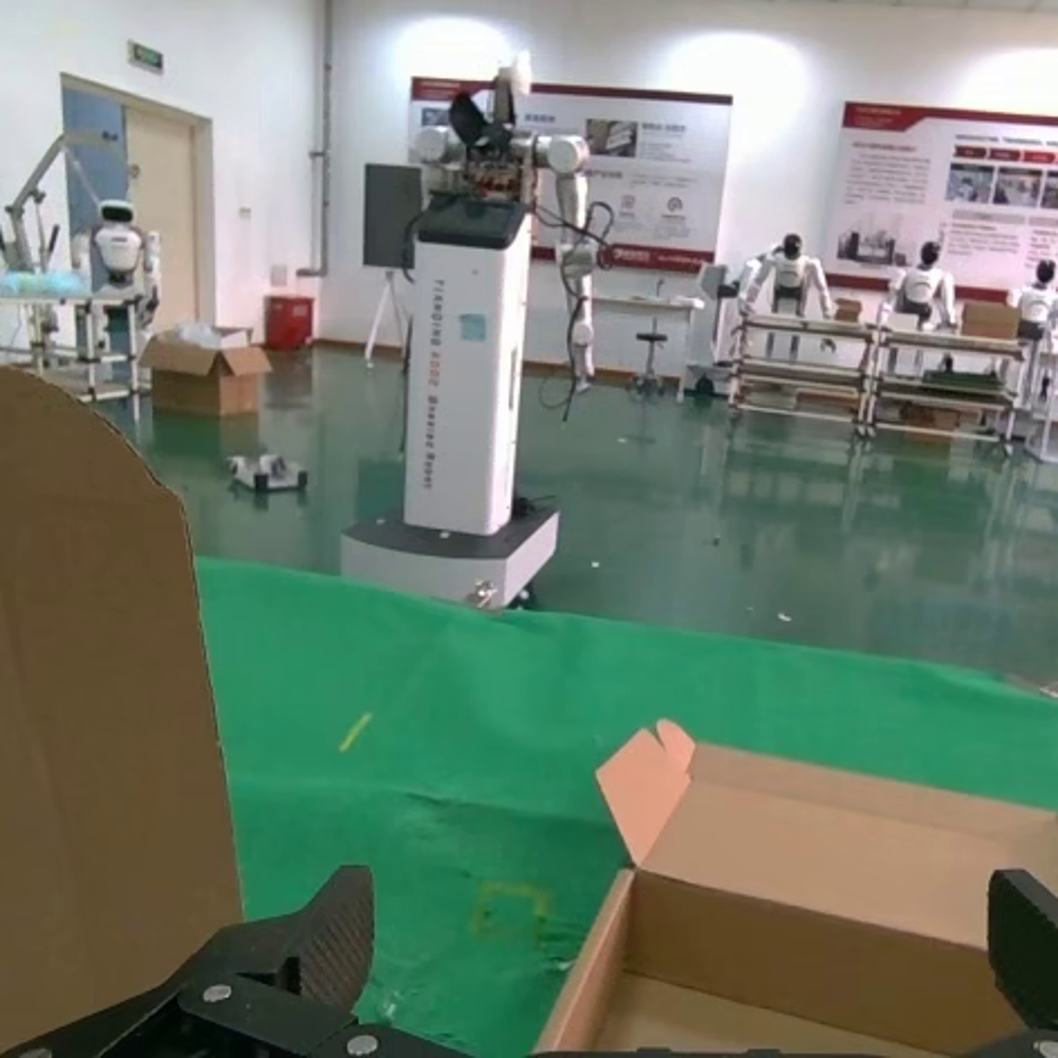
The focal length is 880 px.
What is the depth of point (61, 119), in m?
4.79
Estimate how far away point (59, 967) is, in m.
0.26
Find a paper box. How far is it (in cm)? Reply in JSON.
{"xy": [198, 379], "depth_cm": 472.0}
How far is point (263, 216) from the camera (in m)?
6.31
